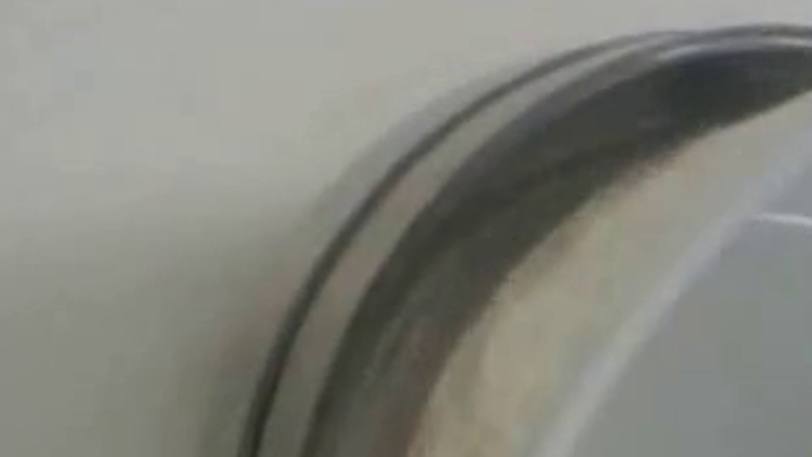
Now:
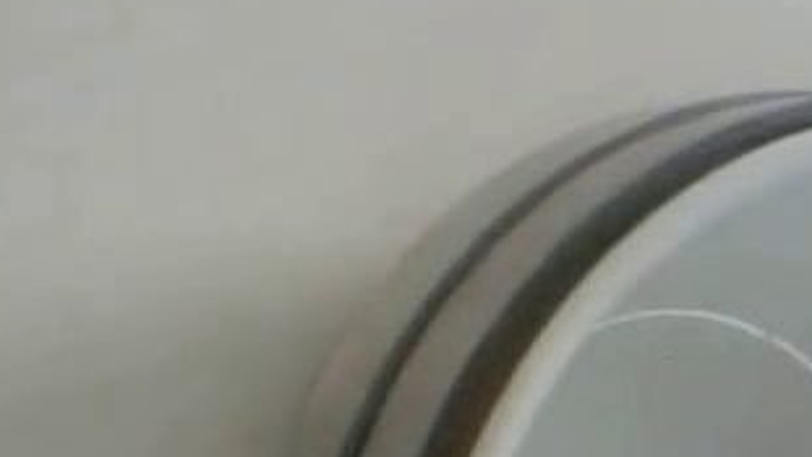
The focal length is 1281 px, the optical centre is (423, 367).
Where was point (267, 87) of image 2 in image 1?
[212, 44]
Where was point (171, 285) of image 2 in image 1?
[116, 230]
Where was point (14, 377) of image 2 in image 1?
out of view
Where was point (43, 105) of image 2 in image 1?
out of view
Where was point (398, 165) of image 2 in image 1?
[337, 123]
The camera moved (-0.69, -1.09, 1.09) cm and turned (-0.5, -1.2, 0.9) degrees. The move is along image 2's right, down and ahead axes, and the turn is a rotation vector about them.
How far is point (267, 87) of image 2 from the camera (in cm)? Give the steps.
In image 1: (212, 44)
Lens distortion: small
Without the rotation = (212, 44) rotated by (0.5, 1.2, -0.9) degrees = (234, 36)
Parallax in y = 36 − 87 = -51 px
Pixels from centre = 36 − 367 = -331 px
Depth = (focal length × move down − pixels from centre × move ahead) ÷ parallax = (1281 × (-1.09) − (-331) × 1.09) ÷ (-51) = (-1396.29 − (-360.79)) ÷ (-51) = -1035.5 ÷ (-51) = 20.3 cm
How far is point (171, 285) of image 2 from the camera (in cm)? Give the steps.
In image 1: (116, 230)
Lens distortion: small
Without the rotation = (116, 230) rotated by (0.5, 1.2, -0.9) degrees = (142, 224)
Parallax in y = 224 − 285 = -61 px
Pixels from centre = 224 − 367 = -143 px
Depth = (focal length × move down − pixels from centre × move ahead) ÷ parallax = (1281 × (-1.09) − (-143) × 1.09) ÷ (-61) = (-1396.29 − (-155.87)) ÷ (-61) = -1240.42 ÷ (-61) = 20.3 cm
